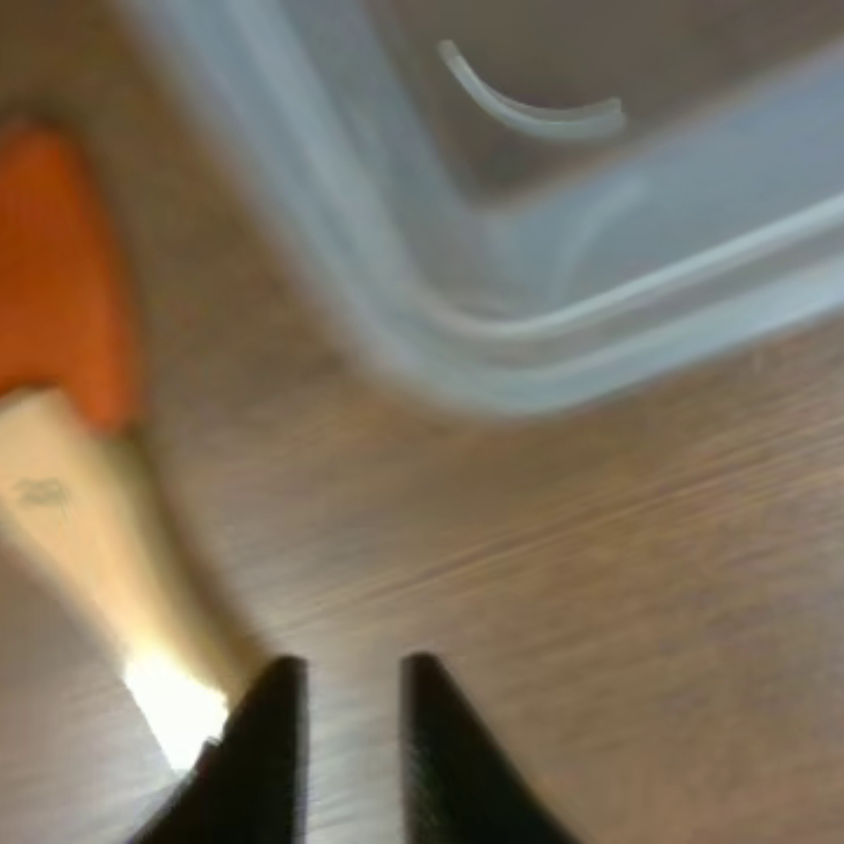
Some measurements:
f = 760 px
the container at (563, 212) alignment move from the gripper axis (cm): right 4.6, then up 4.0
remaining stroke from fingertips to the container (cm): 10.2
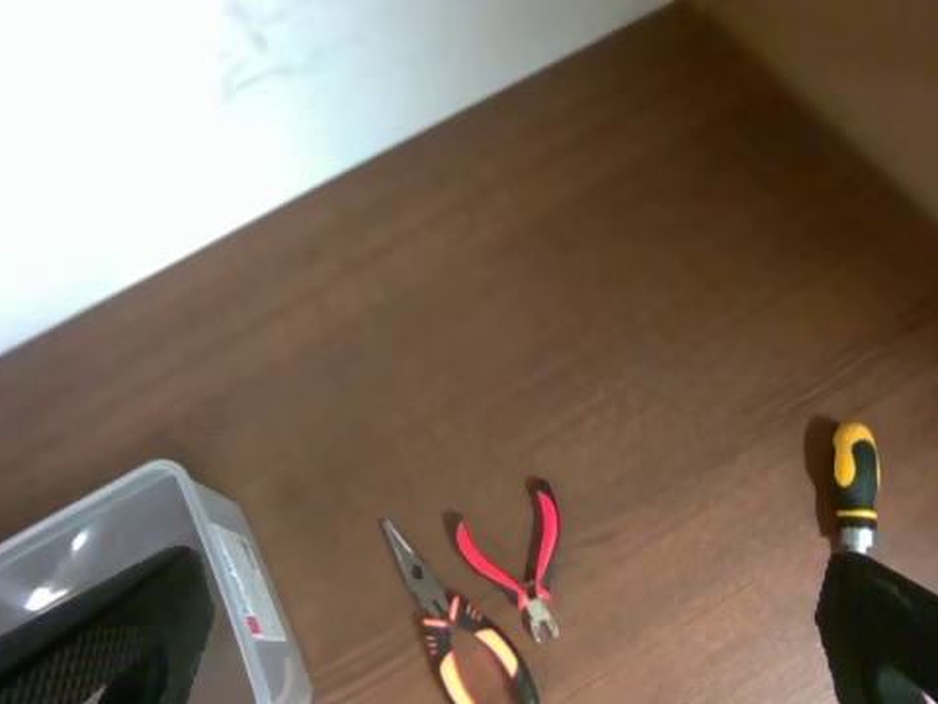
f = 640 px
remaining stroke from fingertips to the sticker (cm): 24.3
